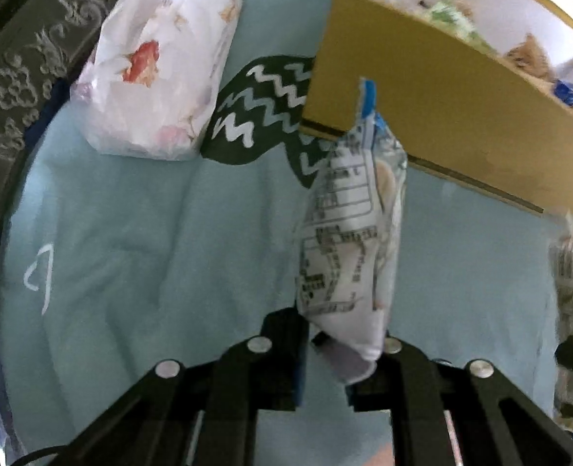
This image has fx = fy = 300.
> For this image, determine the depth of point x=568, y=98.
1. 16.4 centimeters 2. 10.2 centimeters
1. 16.4 centimeters
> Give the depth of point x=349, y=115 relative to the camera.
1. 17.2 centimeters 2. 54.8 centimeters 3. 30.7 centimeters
1. 17.2 centimeters
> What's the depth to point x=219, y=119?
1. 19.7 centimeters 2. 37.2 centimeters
1. 19.7 centimeters
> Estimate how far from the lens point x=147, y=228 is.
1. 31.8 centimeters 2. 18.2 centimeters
2. 18.2 centimeters
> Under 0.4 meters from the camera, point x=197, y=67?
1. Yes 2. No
1. Yes
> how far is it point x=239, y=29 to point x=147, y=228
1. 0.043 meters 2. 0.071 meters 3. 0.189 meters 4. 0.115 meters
3. 0.189 meters
